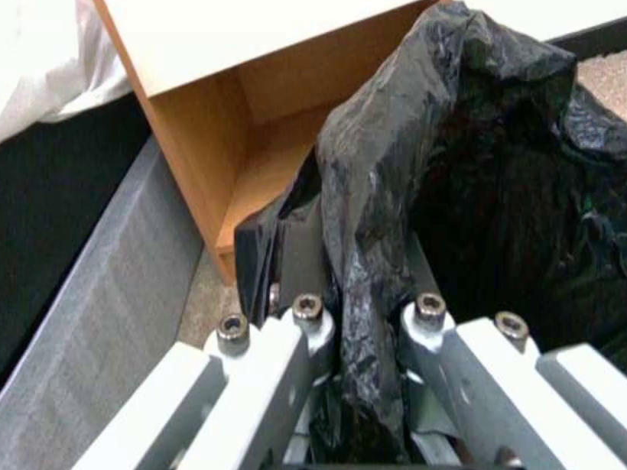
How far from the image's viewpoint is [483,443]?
0.250 feet

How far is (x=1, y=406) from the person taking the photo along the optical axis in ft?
1.106

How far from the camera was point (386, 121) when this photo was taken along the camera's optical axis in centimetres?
11.3

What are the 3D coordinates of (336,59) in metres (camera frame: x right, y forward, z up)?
(0.047, 0.748, 0.268)

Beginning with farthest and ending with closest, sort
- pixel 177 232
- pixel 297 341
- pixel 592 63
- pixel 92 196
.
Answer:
pixel 592 63 > pixel 177 232 > pixel 92 196 > pixel 297 341

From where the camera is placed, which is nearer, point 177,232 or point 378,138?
point 378,138

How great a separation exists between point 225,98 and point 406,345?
26.36 inches

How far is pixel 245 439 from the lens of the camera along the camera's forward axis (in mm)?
64

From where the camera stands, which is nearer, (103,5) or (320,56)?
(103,5)

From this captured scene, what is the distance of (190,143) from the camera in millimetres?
573

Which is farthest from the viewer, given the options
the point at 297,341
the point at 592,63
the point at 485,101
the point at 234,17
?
the point at 592,63

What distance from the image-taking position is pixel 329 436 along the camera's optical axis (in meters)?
0.097

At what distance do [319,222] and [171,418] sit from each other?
6.9 cm

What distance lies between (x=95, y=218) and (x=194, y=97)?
0.208 m

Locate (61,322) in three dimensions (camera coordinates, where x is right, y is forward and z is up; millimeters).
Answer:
(-278, 406, -72)

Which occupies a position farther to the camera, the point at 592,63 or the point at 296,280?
the point at 592,63

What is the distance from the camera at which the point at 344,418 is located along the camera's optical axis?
0.092 m

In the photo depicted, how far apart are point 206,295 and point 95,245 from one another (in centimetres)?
20.6

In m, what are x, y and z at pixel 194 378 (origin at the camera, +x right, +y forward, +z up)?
(-0.025, 0.079, -0.023)

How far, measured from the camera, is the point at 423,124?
0.113 metres

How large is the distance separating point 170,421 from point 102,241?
479mm

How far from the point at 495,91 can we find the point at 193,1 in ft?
1.235

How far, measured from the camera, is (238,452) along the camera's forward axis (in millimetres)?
62
